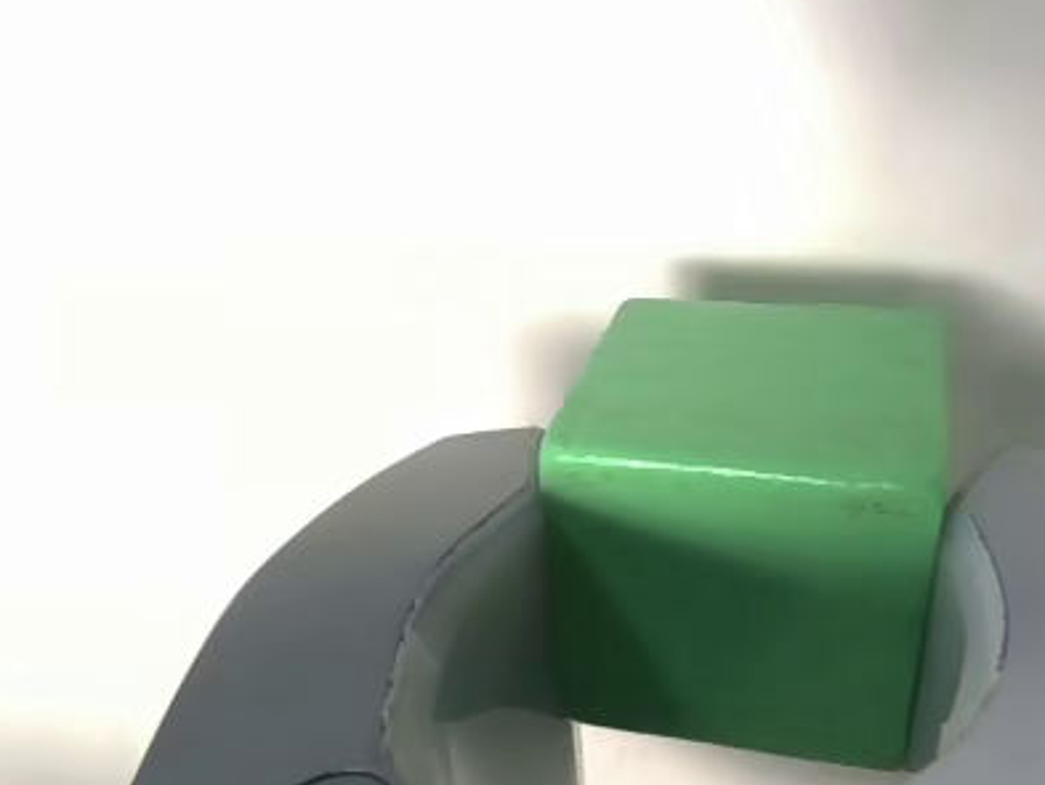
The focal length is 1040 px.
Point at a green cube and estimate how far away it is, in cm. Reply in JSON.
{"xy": [756, 522], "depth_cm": 9.9}
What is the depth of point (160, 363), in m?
0.195
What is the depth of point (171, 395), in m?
0.198
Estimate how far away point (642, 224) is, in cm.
15.6
